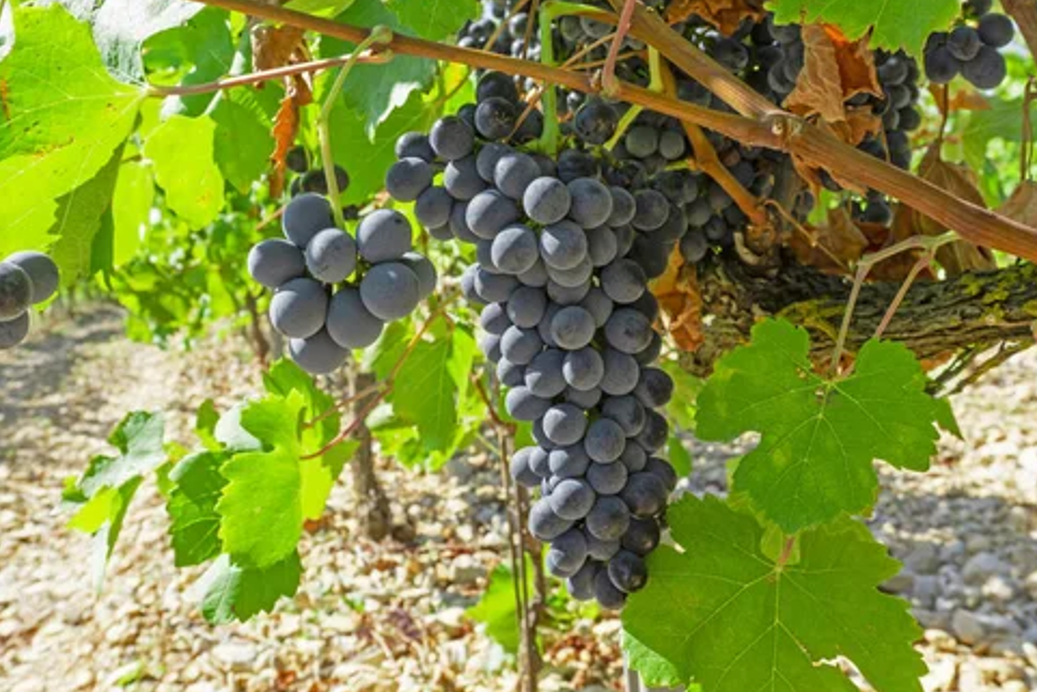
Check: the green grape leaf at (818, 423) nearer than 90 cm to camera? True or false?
true
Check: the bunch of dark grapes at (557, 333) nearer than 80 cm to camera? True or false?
true
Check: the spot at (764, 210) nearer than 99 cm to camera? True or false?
true
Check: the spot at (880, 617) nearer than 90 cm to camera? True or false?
true
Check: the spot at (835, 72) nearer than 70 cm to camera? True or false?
true
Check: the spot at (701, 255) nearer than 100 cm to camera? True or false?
true
